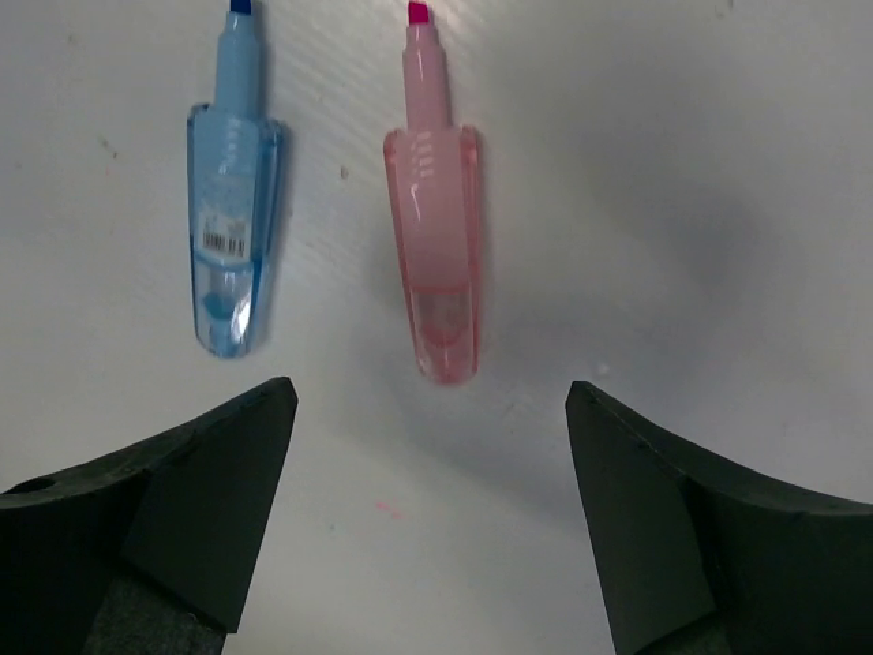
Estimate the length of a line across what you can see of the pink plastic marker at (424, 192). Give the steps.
Physical size ≈ 2.6 cm
Edges: (390, 194), (479, 191)
Size in the image = √((479 − 390)² + (194 − 191)²) = 89 px
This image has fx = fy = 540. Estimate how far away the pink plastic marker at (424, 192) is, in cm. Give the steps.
Depth = focal length × physical size ÷ size in the image = 540 × 2.6 ÷ 89 = 15.8 cm
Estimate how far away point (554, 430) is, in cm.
19.9
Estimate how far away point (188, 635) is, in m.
0.092
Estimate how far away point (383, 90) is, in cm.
15.2
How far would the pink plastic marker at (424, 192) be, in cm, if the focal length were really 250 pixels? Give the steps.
Depth = focal length × physical size ÷ size in the image = 250 × 2.6 ÷ 89 = 7.3 cm
